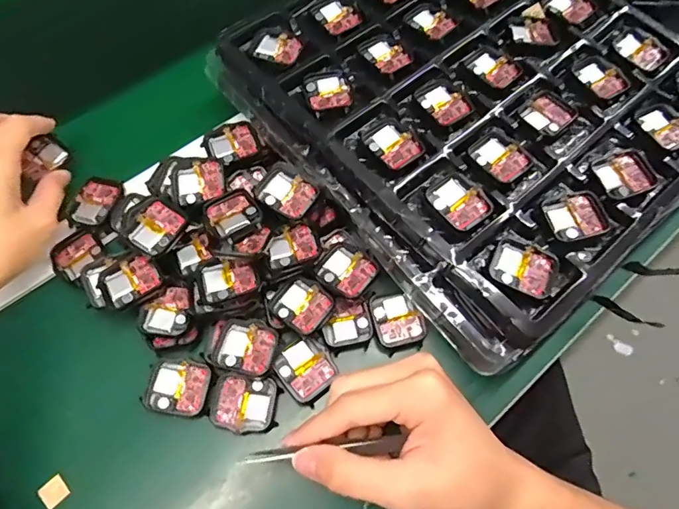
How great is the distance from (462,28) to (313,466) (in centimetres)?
37.2

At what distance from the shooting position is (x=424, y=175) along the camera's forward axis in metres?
0.36

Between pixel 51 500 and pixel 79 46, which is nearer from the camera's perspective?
pixel 51 500

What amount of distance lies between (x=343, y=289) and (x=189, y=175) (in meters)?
0.15

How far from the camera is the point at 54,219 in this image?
36.1 cm

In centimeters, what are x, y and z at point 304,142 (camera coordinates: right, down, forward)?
(-2.8, -8.7, 37.4)

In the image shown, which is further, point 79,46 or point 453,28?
point 79,46

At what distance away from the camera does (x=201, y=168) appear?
1.224ft

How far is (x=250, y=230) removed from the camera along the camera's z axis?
1.124 ft

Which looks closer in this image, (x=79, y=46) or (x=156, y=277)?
(x=156, y=277)

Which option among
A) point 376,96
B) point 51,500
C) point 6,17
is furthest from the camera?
point 6,17

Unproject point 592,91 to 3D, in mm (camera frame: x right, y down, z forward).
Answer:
(203, -130, 383)

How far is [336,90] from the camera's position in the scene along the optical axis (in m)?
0.38

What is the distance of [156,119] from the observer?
1.547 ft

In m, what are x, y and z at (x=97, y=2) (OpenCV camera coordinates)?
(-0.282, -0.293, 0.557)

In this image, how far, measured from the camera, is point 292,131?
37.4cm

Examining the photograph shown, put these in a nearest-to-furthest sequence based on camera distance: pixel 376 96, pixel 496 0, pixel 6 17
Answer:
pixel 376 96
pixel 496 0
pixel 6 17

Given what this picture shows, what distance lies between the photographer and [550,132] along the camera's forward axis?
369 mm

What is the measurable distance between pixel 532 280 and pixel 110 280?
0.973 ft

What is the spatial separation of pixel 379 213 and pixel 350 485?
0.18 metres

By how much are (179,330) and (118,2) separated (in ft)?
1.46

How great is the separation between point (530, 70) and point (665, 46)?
0.404 feet

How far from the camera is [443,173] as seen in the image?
0.35 m
